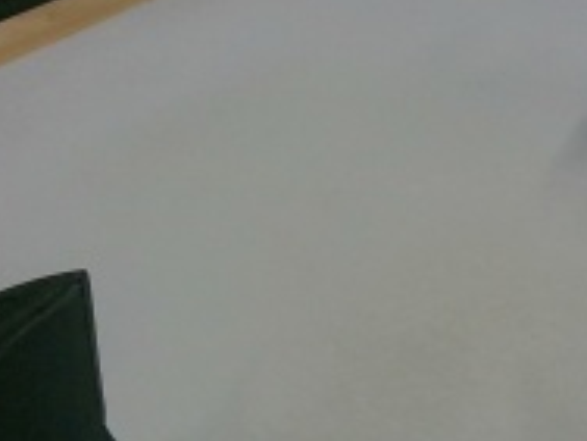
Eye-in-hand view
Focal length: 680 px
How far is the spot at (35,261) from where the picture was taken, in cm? Depth: 30 centimetres.
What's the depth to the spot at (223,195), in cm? Somewhere near 33 centimetres.
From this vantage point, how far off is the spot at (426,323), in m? Looks like 0.26 metres.
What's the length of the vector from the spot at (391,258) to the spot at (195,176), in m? It comes to 0.11 metres.
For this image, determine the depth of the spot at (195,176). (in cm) It's roughly 35 centimetres from the lens.
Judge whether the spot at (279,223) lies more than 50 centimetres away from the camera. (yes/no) no
